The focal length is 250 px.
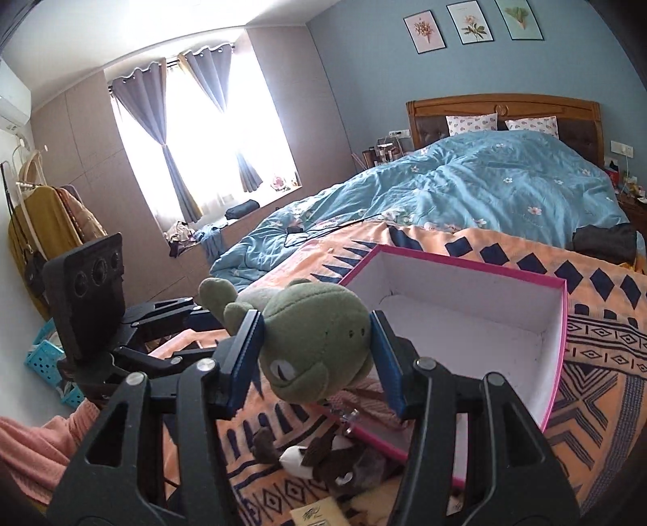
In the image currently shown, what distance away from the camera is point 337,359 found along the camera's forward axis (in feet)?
0.33

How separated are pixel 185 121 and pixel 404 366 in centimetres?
258.3

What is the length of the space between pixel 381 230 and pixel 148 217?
1870mm

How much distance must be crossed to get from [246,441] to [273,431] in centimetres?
4.5

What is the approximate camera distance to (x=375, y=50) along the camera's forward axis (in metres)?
1.75

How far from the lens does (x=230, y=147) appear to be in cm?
222.6

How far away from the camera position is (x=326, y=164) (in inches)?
102.98

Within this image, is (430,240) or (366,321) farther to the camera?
(430,240)

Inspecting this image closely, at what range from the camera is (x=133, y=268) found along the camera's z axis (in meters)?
1.68

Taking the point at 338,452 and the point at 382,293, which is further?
the point at 382,293

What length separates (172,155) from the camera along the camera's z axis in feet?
6.33

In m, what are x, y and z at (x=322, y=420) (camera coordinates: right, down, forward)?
(0.012, 0.217, 0.272)

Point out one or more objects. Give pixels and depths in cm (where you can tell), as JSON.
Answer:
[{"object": "open pink box", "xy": [465, 320], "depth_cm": 31.4}, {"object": "window", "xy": [210, 134]}, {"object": "brown plush", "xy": [324, 457], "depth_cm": 18.3}]

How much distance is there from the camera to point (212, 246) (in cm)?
203.3

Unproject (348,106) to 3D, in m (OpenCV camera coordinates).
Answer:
(0.393, -1.660, 2.426)

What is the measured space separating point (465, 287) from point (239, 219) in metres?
2.13

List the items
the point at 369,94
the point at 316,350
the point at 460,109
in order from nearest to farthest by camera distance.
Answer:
the point at 316,350 → the point at 460,109 → the point at 369,94

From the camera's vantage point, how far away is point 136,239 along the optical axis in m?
1.66
